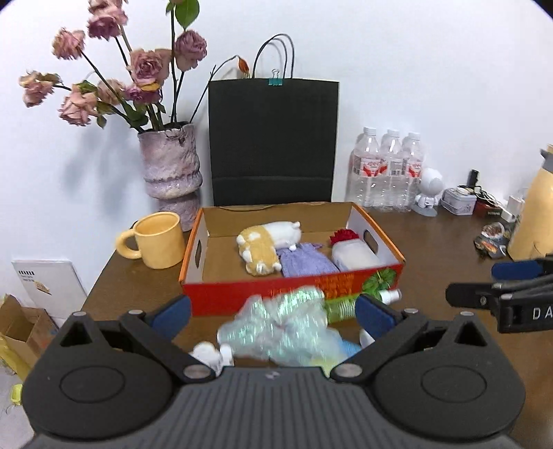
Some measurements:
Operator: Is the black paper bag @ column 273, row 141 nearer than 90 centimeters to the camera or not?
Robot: yes
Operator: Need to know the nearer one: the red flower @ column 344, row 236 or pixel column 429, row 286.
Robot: When the red flower @ column 344, row 236 and pixel column 429, row 286 are compared by distance to the camera, the closer is pixel column 429, row 286.
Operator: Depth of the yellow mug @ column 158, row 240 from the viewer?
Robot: The yellow mug @ column 158, row 240 sits 42.2 centimeters from the camera.
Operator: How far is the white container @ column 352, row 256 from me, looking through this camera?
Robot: Measured from the camera, the white container @ column 352, row 256 is 42.3 centimeters away.
